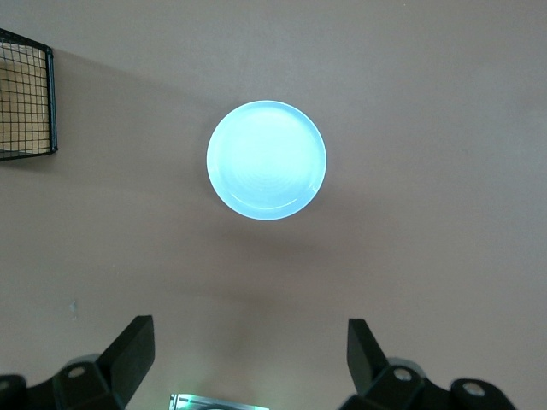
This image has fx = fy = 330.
Input: How much distance separates the camera from the surface at (444, 270)? Tell me briefly.
Output: Looks like 576 millimeters.
Input: closer to camera: the surface at (326, 155) or the surface at (250, 366)? Answer in a sentence.
Output: The surface at (326, 155) is closer.
Input: Is the surface at (148, 213) at less than 800 millimeters from the camera? Answer yes or no.
Output: Yes.
